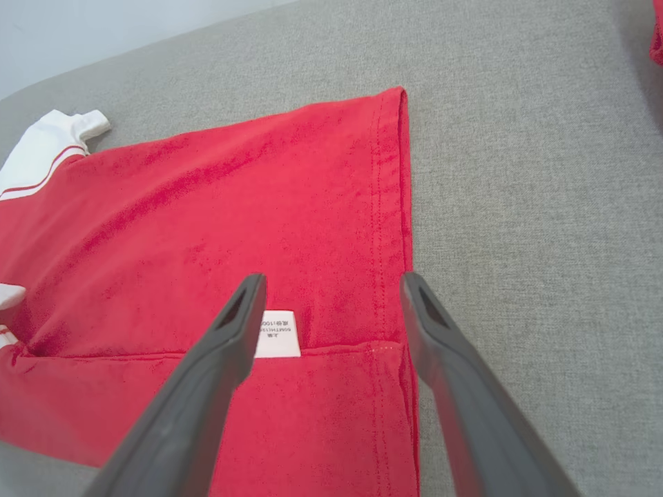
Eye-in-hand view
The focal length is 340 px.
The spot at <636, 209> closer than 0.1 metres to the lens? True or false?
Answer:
False
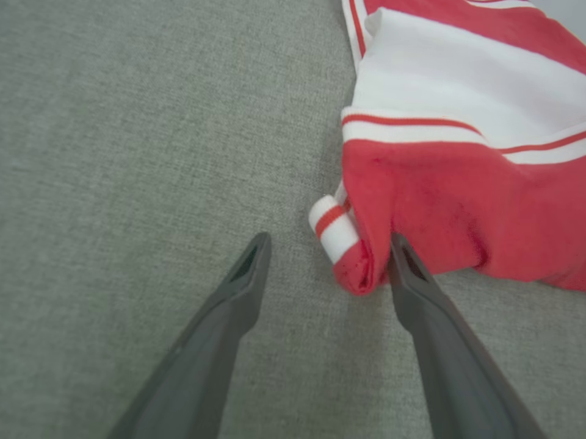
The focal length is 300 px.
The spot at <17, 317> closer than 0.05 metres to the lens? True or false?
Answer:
False
